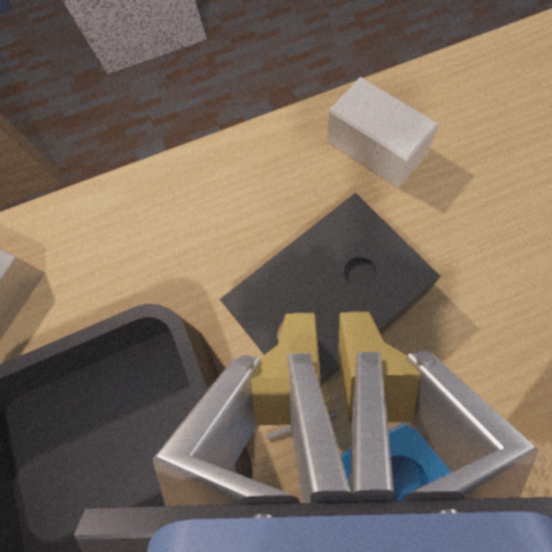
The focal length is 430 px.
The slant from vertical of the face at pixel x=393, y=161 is 0 deg.
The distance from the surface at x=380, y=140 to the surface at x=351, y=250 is 2.9 inches.
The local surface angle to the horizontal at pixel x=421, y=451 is 0 deg.
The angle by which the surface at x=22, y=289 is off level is 90 deg.
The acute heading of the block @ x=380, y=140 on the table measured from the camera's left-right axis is 41 deg.
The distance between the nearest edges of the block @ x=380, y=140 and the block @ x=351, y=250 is 1.4 inches.
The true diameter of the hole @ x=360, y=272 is 0.7 inches.
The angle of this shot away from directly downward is 20 deg.
